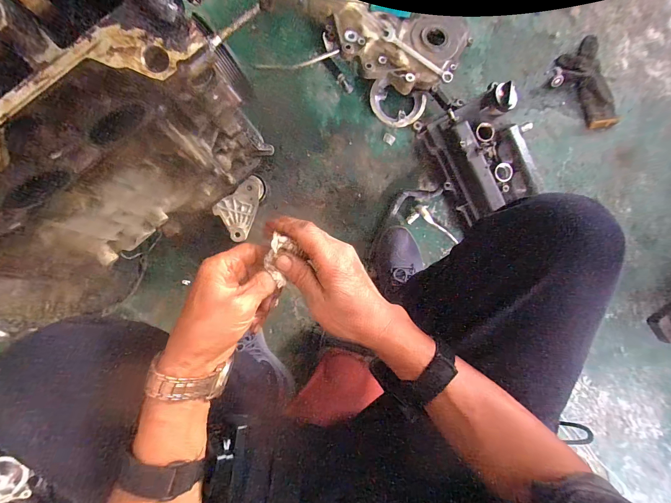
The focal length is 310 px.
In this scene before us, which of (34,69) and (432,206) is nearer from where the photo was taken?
(34,69)

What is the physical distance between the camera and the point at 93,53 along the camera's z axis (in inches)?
6.56

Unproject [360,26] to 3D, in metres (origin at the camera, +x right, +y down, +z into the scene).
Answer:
(0.050, -0.445, 0.621)

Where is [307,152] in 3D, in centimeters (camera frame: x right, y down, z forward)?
(-6.1, -21.7, 68.4)

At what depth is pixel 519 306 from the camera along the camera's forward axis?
0.366m

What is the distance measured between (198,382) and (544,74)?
0.864 metres

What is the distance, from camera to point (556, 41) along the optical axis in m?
0.688

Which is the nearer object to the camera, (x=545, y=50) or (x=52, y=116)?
(x=52, y=116)

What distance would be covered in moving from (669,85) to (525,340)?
2.497 feet

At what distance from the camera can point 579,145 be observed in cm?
68.1

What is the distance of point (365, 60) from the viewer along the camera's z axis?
63.6cm

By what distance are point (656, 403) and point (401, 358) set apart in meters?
0.842

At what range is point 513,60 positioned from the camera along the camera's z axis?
27.22 inches

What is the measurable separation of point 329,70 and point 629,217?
2.370 feet

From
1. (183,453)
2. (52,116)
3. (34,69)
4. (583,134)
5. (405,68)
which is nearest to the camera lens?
(34,69)

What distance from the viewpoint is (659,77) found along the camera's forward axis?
27.10 inches

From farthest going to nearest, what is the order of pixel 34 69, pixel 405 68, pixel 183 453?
pixel 405 68 → pixel 183 453 → pixel 34 69

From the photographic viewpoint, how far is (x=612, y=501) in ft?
0.738

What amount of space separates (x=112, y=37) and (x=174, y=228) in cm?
54.3

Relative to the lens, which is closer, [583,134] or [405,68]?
[405,68]

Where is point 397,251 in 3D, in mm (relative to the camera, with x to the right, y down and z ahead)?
(128, 0, 645)

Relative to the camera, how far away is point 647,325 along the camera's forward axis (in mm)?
677

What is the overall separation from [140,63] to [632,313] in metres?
0.976
